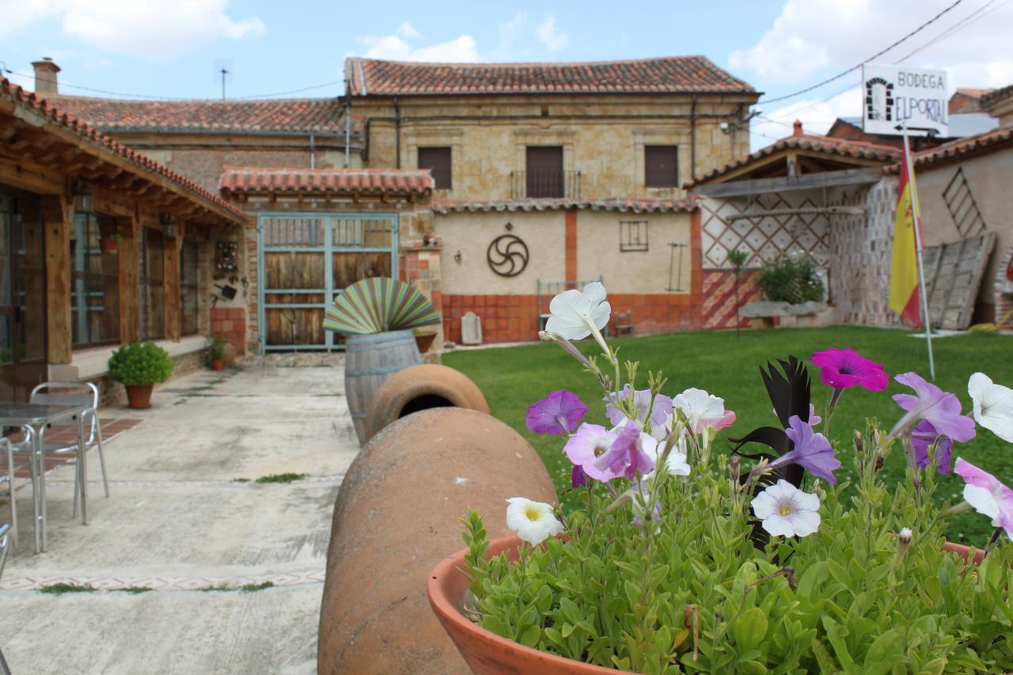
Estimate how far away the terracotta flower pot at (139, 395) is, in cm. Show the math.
Edge pixels: (124, 386), (154, 386)
Real span ~ 30.7 cm
Apparent span = 154 - 124 = 30 px
Focal length ~ 830 px
Distance = focal length * real span / apparent span = 830 * 30.7 / 30 = 849.4 cm
